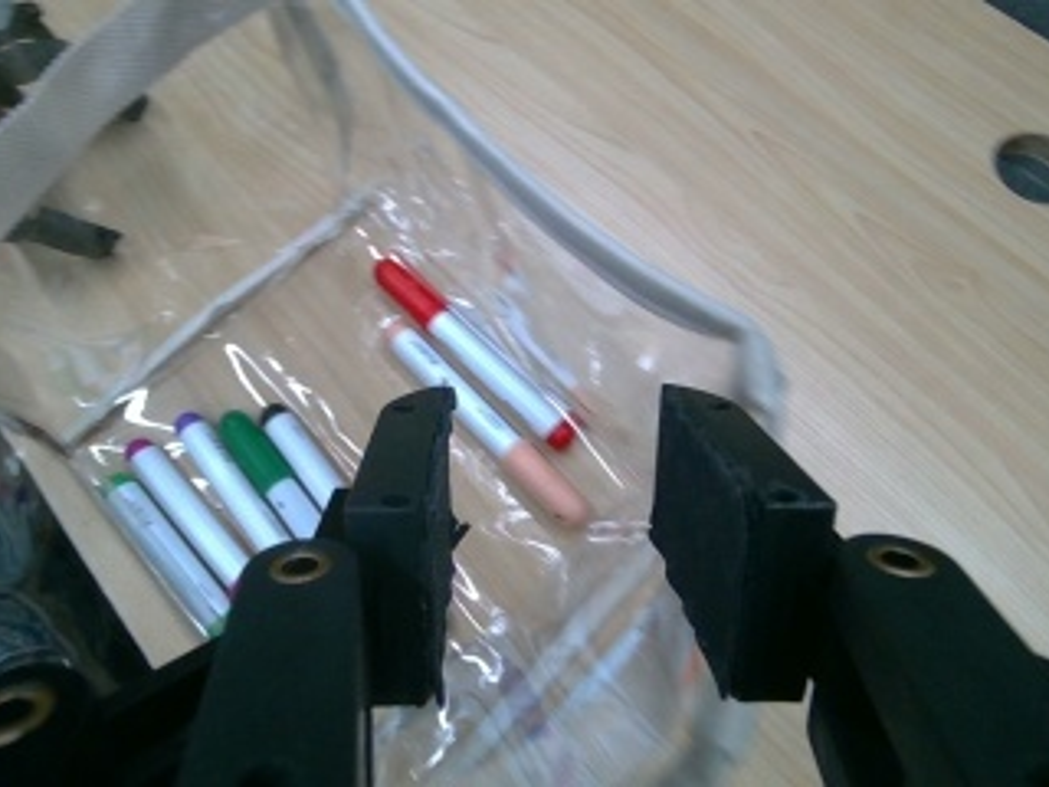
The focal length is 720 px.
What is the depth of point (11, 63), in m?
0.355
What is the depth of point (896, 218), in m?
0.385
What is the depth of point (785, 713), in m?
0.295
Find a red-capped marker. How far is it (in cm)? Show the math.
Location: (411, 290)
Edges: (378, 260), (569, 445)
Apparent size = √((569 − 378)² + (445 − 260)²) = 266 px
Actual size ≈ 13.6 cm
Depth = focal length × actual size / apparent size = 720 × 13.6 / 266 = 36.8 cm
